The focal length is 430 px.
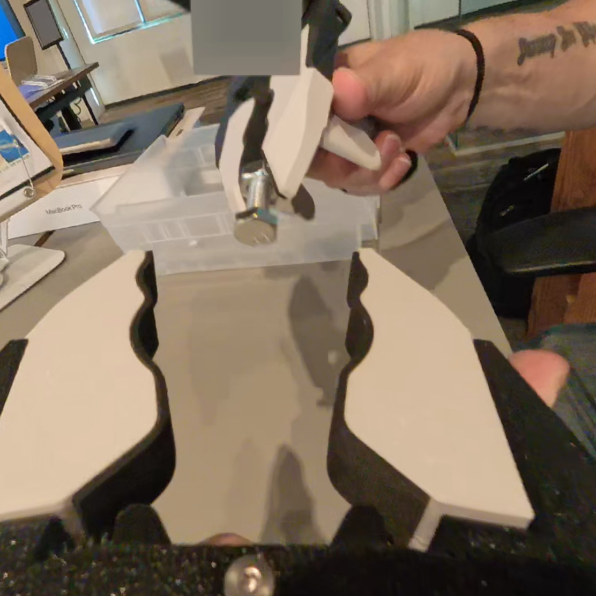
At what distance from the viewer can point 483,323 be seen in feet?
1.17

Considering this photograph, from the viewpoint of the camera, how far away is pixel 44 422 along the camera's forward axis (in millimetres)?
68

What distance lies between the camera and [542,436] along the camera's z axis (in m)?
0.08

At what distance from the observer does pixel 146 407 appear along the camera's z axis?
0.240ft

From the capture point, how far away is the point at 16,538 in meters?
0.05

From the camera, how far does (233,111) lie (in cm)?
24.4

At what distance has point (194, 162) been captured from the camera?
23.89 inches

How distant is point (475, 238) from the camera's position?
1410mm

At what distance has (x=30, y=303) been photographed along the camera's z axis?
51.3 cm
